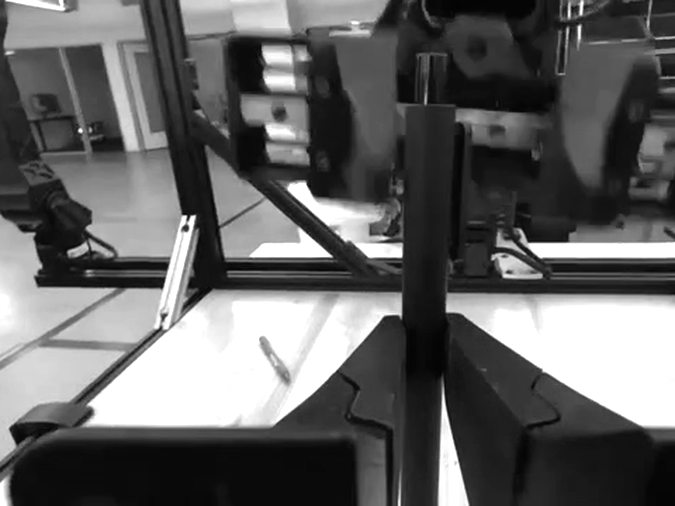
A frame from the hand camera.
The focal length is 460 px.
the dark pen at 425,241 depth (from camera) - 0.090m
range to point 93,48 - 4.512m
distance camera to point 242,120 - 0.174m
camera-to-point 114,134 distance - 4.771m
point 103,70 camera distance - 4.588m
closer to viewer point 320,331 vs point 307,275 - point 320,331
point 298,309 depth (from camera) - 0.566m
